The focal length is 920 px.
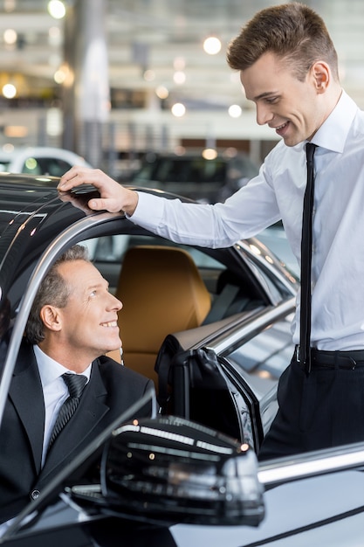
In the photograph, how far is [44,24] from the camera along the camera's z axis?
1000 inches

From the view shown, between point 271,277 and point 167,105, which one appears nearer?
point 271,277

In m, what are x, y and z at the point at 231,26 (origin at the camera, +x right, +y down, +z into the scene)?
(1.34, -6.65, 24.83)

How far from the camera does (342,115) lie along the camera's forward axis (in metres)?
2.21

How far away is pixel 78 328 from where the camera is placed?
2.36 meters

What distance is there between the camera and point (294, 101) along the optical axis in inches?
84.2

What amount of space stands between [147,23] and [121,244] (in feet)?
61.7

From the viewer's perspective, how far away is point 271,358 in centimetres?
283

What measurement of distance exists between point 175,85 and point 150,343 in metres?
39.4

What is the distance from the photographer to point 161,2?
21.0 meters

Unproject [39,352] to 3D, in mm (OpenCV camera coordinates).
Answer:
(-363, 202, 2350)

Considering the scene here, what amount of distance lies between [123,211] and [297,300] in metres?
0.51

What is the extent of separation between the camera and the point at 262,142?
41281mm

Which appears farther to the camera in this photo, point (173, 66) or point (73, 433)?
point (173, 66)

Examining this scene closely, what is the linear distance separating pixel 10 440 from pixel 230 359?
793 mm

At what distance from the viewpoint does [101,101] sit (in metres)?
20.3

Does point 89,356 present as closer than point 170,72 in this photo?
Yes

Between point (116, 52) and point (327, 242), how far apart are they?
31.3 metres

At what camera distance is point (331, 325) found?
88.9 inches

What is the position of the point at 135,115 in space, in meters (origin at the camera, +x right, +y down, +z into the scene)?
(-1.90, -6.49, 37.88)

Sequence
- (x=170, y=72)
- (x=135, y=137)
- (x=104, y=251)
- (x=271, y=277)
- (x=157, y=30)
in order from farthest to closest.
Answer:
(x=170, y=72)
(x=135, y=137)
(x=157, y=30)
(x=104, y=251)
(x=271, y=277)

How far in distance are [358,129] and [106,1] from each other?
18.9 m

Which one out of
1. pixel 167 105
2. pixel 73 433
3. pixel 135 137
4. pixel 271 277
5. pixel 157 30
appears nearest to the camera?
pixel 73 433
